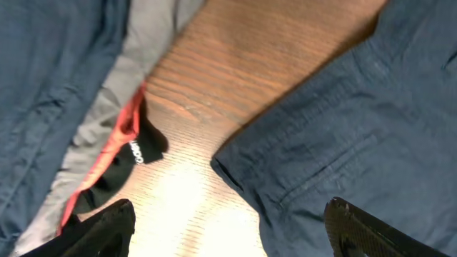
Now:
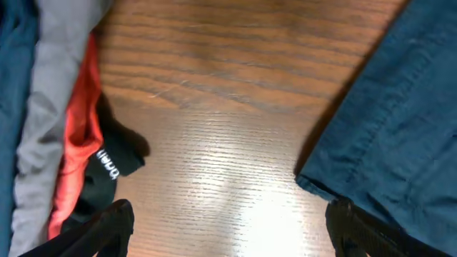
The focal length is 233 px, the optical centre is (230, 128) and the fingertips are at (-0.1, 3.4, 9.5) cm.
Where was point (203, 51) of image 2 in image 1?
[228, 85]
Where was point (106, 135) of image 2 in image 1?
[141, 130]
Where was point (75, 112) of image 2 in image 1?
[127, 108]
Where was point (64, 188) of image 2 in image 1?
[97, 163]
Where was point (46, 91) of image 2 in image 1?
[114, 88]
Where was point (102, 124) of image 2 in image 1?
[140, 122]
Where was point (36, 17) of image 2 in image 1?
[123, 38]
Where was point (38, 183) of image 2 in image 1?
[86, 154]
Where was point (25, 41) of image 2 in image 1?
[111, 52]
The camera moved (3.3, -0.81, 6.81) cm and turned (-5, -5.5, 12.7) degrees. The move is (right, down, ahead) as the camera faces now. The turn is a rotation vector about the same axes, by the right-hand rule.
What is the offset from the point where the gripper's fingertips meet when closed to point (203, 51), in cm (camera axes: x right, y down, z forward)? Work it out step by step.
In image 1: (228, 85)
Lens distortion: small
Corrected for the turn = (228, 85) rotated by (5, 5.5, -12.7) degrees = (239, 63)
Disparity in x = 239 − 203 = 36 px
Pixels from centre = 239 − 230 = 9 px
Depth = (focal length × move right − pixels from centre × move ahead) / disparity = (233 × 3.3 − 9 × 6.81) / 36 = (768.9 − 61.29) / 36 = 707.61 / 36 = 19.7 cm
Right of the camera = (x − centre x) × depth / focal length = (203 − 230) × 19.7 / 233 = -2.3 cm
Down from the camera = (y − centre y) × depth / focal length = (51 − 128) × 19.7 / 233 = -6.5 cm
Offset = (right, down, depth) − fingertips = (-2.3, -6.5, 19.7) − (-0.1, 3.4, 9.5) = (-2.2, -9.9, 10.2) cm
Between the fingers? no
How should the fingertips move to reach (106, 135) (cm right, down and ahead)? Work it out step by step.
In image 1: (141, 130)
Lens distortion: small
Corrected for the turn = (141, 130) rotated by (5, 5.5, -12.7) degrees = (166, 127)
Disparity in x = 166 − 106 = 60 px
Pixels from centre = 166 − 230 = -64 px
Depth = (focal length × move right − pixels from centre × move ahead) / disparity = (233 × 3.3 − (-64) × 6.81) / 60 = (768.9 − (-435.84)) / 60 = 1204.74 / 60 = 20.1 cm
Right of the camera ≈ -10.9 cm
Down from the camera ≈ 0.6 cm
Offset = (right, down, depth) − fingertips = (-10.9, 0.6, 20.1) − (-0.1, 3.4, 9.5) = (-10.8, -2.8, 10.6) cm
Between the fingers? no
